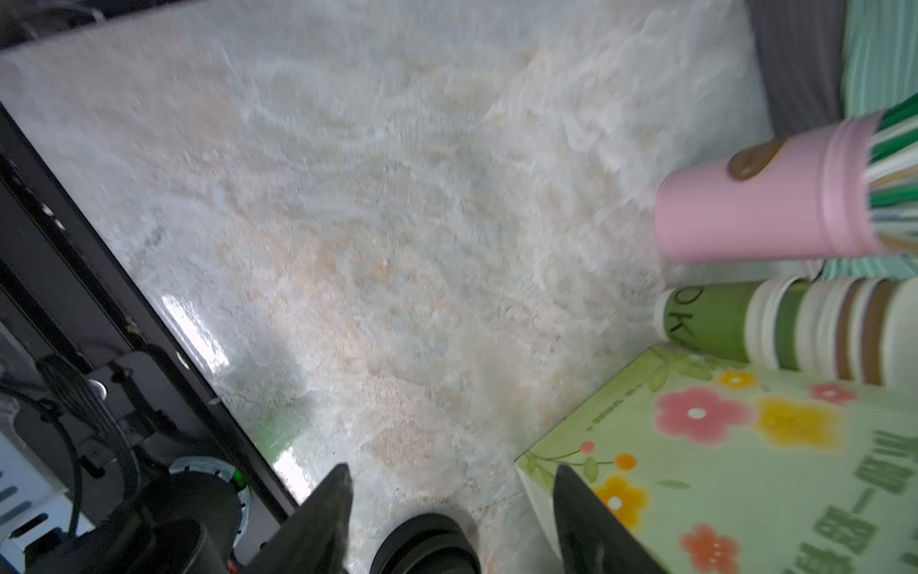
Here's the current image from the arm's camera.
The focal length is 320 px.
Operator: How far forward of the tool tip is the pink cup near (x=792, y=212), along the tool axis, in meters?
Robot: 0.200 m
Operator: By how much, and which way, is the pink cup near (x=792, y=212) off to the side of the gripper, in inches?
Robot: right by 10.9 in
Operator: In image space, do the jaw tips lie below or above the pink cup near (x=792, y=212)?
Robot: below
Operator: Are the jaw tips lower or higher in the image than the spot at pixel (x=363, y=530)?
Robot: higher
